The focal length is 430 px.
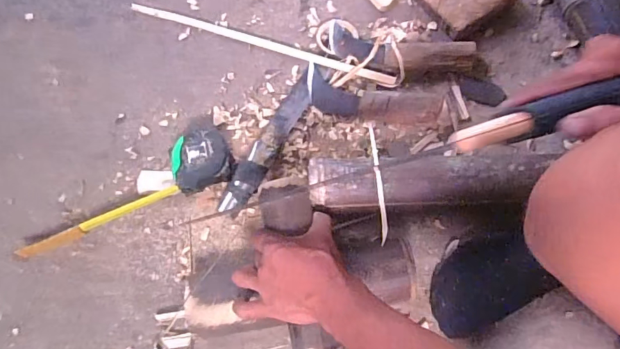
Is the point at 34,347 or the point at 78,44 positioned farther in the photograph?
the point at 78,44

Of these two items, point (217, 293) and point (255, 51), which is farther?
point (255, 51)

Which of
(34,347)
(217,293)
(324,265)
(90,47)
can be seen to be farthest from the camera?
(90,47)

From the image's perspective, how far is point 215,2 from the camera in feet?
2.251

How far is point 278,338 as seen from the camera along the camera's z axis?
1.864ft

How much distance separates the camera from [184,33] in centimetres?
67.3

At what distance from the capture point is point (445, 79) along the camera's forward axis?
2.061ft

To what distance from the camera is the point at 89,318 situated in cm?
58.5

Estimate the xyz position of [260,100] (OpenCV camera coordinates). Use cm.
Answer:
(-7.3, -11.1, 64.5)

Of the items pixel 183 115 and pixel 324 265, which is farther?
pixel 183 115

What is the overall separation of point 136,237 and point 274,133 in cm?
23.7

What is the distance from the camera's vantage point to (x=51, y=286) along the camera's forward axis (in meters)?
0.596

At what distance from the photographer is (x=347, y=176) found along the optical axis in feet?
1.751

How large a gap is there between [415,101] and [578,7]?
0.267 meters

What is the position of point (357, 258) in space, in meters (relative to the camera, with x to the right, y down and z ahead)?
(0.060, 0.105, 0.545)

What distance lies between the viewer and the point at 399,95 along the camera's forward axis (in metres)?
0.586

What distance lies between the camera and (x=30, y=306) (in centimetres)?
59.3

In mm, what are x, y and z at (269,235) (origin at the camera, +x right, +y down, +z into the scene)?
(-45, 68, 492)

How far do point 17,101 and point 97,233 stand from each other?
9.61 inches

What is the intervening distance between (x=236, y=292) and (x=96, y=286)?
0.206 metres

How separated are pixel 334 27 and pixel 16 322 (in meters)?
0.596

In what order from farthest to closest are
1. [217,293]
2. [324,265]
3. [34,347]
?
[34,347], [217,293], [324,265]

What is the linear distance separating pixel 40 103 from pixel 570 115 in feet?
2.266
